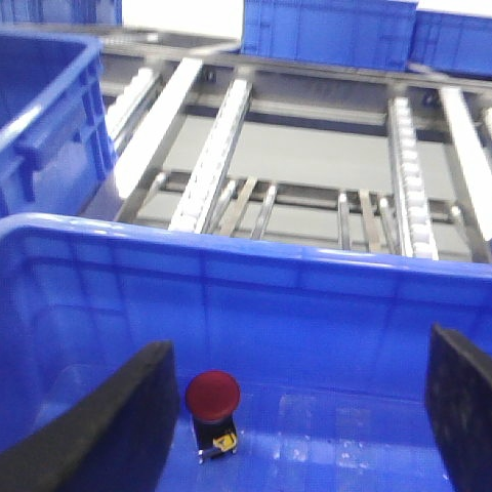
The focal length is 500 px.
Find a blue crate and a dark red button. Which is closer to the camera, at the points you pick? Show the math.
Blue crate: at (350, 33), depth ≈ 126.3 cm
Dark red button: at (213, 392), depth ≈ 36.0 cm
Depths: 36.0 < 126.3
Answer: dark red button
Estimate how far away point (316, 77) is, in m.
0.955
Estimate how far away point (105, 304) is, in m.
0.395
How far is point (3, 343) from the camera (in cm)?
35.7
